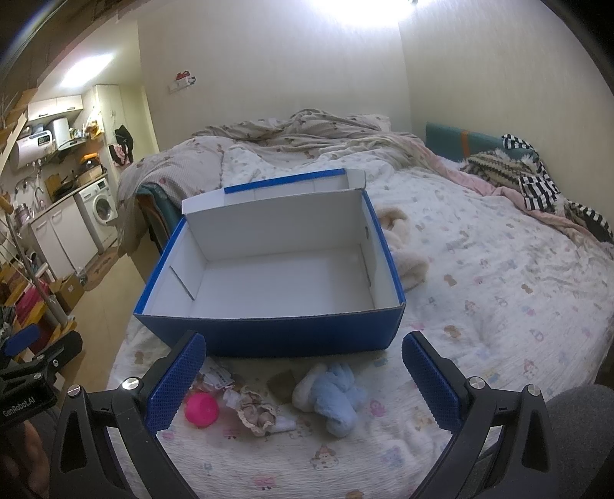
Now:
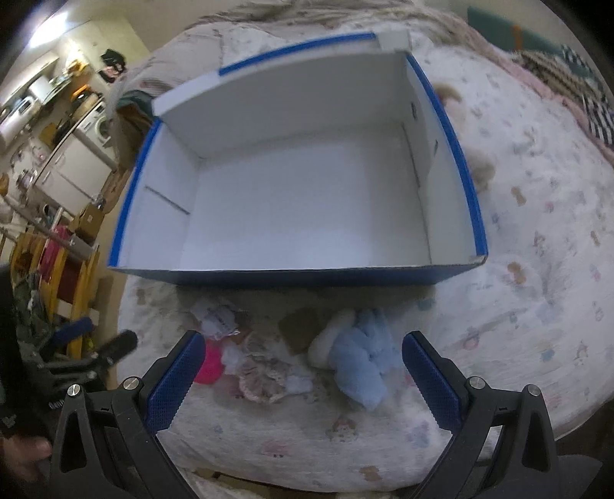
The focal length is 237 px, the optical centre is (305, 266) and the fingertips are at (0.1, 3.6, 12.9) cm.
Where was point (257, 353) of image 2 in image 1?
[253, 392]
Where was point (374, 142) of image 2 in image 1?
[338, 258]
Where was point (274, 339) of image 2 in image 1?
[263, 394]
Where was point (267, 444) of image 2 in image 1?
[255, 477]
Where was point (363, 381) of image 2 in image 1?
[339, 404]
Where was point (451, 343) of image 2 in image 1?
[404, 383]
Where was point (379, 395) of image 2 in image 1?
[353, 420]
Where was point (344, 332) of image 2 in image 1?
[319, 376]
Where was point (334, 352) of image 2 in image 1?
[313, 390]
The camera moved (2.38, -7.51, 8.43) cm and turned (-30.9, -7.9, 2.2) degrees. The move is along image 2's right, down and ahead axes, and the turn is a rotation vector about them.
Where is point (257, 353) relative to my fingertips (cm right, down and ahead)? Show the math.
Match in image 1: (253, 392)
Lens distortion: too large to triangulate
Estimated depth ≈ 19.7 cm
Right of the camera ≈ -4.2 cm
Down from the camera ≈ 7.7 cm
Offset = (right, down, depth) − fingertips = (-4.2, 7.7, 19.7) − (0.1, 3.6, 12.9) = (-4.3, 4.1, 6.8) cm
Between the fingers? no
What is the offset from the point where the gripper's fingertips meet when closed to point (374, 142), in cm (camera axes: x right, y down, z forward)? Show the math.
Match in image 1: (338, 258)
Lens distortion: too large to triangulate
Estimated depth ≈ 26.9 cm
Right of the camera ≈ 9.0 cm
Down from the camera ≈ -16.1 cm
Offset = (right, down, depth) − fingertips = (9.0, -16.1, 26.9) − (0.1, 3.6, 12.9) = (8.9, -19.7, 14.0) cm
Between the fingers? no
